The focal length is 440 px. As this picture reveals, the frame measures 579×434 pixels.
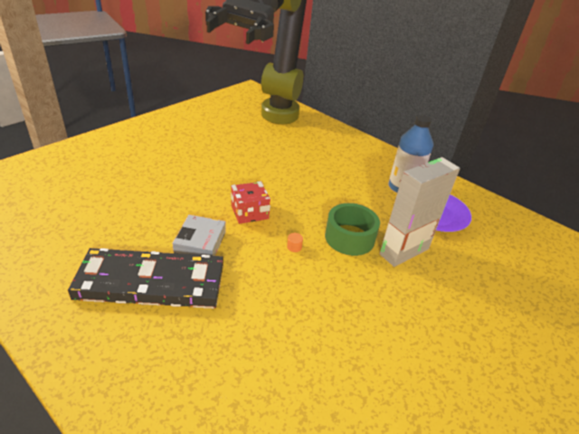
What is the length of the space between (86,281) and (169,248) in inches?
5.92

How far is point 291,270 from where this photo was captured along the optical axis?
763 mm

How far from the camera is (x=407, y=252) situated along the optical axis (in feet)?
2.588

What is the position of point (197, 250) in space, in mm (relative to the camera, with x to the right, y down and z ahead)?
(-156, 58, 753)

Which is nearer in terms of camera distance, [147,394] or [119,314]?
[147,394]

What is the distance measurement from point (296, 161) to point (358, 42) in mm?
1039

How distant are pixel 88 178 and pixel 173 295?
1.313ft

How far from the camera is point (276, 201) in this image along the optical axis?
91.3 cm

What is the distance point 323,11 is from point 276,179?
4.044 feet

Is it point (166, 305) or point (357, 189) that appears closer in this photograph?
point (166, 305)

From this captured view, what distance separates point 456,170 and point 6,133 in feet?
7.628

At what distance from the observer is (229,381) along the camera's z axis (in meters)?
0.594

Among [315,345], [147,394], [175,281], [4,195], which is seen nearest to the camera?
[147,394]

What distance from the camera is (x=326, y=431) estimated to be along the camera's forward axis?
1.813 feet

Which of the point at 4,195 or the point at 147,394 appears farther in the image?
the point at 4,195

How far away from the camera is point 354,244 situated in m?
0.787

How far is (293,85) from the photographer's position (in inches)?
43.62

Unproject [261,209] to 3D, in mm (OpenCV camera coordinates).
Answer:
(-52, -15, 842)

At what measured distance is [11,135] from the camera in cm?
224.5

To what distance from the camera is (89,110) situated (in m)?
2.512

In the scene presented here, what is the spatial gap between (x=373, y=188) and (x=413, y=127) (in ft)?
0.514

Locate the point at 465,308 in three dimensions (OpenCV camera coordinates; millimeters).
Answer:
(290, 151, 729)

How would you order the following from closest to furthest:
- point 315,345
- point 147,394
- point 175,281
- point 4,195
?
point 147,394 < point 315,345 < point 175,281 < point 4,195
